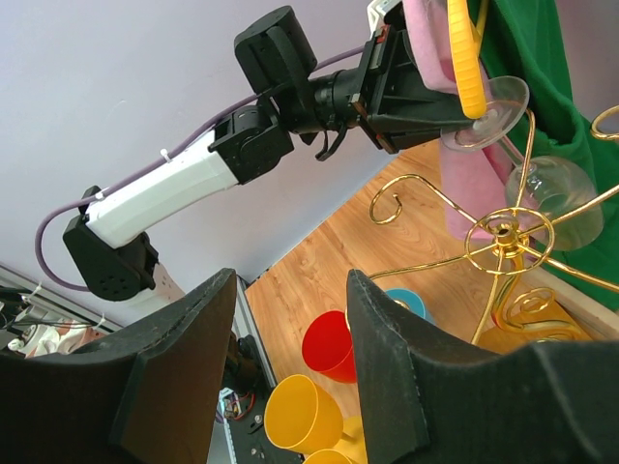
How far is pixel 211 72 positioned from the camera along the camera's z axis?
2.402ft

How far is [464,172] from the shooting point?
34.6 centimetres

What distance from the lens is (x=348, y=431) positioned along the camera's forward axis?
1.836 feet

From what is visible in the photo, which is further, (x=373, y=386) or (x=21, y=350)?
(x=21, y=350)

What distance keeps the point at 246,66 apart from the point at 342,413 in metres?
0.520

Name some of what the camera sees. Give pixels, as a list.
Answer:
- clear wine glass (556, 198)

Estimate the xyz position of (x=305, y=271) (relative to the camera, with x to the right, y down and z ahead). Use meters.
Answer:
(-0.004, 0.094, 0.852)

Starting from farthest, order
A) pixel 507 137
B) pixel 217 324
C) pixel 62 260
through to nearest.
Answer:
pixel 62 260 → pixel 507 137 → pixel 217 324

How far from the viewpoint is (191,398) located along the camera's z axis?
92mm

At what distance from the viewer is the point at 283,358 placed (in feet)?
2.412

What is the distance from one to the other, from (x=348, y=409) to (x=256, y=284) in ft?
1.346

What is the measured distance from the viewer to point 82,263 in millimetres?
450

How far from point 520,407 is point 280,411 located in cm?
50.5

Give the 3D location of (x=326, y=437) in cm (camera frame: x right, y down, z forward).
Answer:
(2.4, 24.8, 44.6)

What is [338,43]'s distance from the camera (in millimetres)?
788

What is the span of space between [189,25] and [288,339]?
0.624 metres

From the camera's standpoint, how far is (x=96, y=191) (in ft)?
1.538

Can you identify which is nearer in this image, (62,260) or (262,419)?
(262,419)
